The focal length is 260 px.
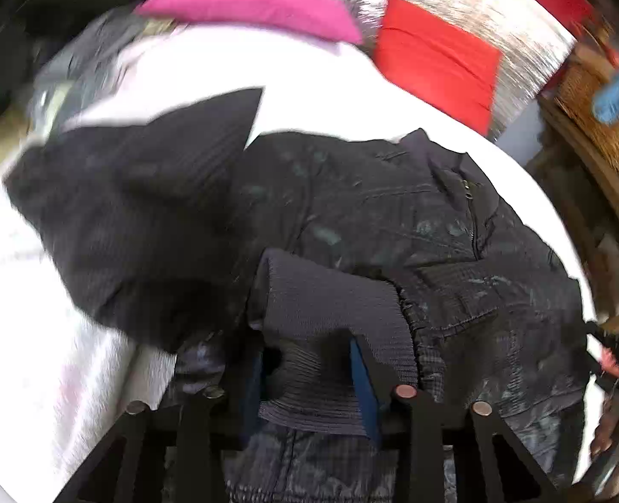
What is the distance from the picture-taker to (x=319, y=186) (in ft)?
0.69

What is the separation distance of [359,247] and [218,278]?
103 millimetres

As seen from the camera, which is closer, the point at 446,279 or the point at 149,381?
the point at 149,381

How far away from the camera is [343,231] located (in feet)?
0.63

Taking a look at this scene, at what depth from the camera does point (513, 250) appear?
0.767 ft

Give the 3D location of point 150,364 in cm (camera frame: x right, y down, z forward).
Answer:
(-9.1, 6.2, 11.9)

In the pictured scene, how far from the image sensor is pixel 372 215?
207mm

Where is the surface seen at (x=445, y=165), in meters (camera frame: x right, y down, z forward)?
(0.170, -0.111, 0.289)

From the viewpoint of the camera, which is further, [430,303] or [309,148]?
[309,148]

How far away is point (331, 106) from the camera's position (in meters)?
0.35

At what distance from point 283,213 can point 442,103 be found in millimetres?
640

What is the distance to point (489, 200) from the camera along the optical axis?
0.28 meters

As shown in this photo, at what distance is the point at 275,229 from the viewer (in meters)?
0.17

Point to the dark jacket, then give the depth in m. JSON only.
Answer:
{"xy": [393, 220], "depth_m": 0.211}

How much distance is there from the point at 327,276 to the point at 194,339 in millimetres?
76

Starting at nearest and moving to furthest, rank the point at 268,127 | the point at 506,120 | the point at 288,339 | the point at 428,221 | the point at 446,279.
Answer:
1. the point at 288,339
2. the point at 446,279
3. the point at 428,221
4. the point at 268,127
5. the point at 506,120

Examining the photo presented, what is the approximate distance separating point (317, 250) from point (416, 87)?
24.25 inches

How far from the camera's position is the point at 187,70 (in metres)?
0.34
